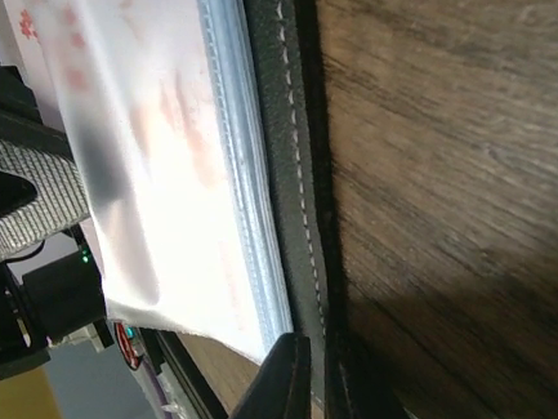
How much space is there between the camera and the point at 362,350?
87mm

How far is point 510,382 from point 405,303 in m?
0.02

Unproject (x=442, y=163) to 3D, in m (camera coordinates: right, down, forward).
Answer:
(0.018, -0.005, 0.055)

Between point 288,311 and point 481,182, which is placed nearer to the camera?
point 481,182

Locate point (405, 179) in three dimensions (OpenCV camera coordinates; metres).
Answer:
(0.016, -0.004, 0.062)

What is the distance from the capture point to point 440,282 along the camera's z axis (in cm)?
6.4

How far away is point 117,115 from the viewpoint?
108mm

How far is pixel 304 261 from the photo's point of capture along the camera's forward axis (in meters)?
0.09

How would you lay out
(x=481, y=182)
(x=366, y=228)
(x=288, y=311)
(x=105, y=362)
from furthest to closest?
(x=105, y=362) → (x=288, y=311) → (x=366, y=228) → (x=481, y=182)

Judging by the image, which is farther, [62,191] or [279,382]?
[62,191]

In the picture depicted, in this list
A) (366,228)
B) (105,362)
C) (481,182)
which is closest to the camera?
(481,182)

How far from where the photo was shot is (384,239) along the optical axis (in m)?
0.07

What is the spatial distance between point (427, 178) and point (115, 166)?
0.08m

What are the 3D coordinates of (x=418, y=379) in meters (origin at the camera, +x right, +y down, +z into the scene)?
(0.022, 0.027, 0.080)

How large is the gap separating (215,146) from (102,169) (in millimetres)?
41

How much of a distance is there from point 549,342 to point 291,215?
0.04m

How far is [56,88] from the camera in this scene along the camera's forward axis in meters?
0.12

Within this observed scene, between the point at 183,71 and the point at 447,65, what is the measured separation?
0.05 m

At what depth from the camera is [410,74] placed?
0.05m

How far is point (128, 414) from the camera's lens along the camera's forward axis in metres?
3.76

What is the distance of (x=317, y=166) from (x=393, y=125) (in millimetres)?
18

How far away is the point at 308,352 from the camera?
0.09 meters

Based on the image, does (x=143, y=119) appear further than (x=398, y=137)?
Yes
